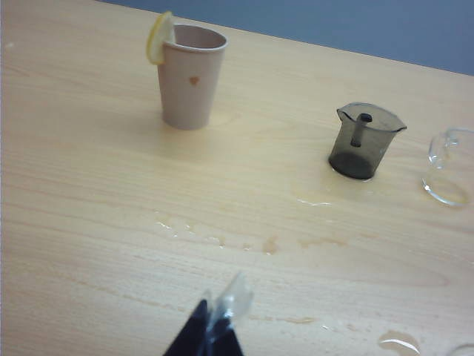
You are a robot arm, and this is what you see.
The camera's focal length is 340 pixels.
left or right from the gripper to the emptied measuring cup located at 369,127 ... right
forward gap from the gripper tips along the gripper's pointing direction to the emptied measuring cup located at 369,127 (cm) ... 23.6
remaining stroke from the jaw tips to the lemon slice located at 161,33 (cm) ... 26.6
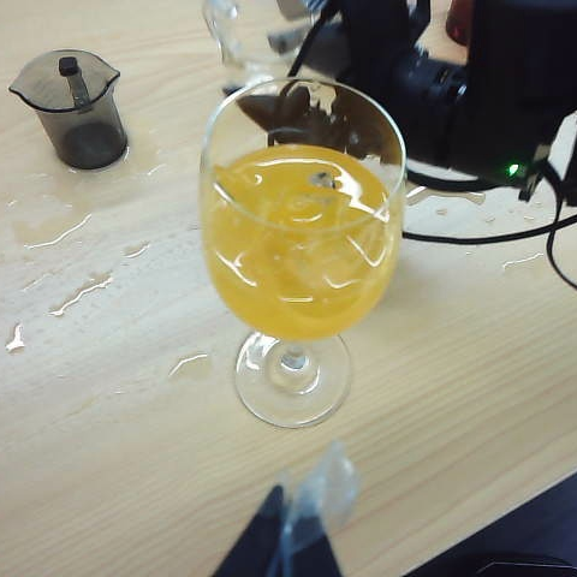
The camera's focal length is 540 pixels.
left or right from the gripper to the emptied measuring cup located at 69,84 ... left
forward gap from the gripper tips along the gripper's pointing direction to the emptied measuring cup located at 69,84 (cm) ... 34.2
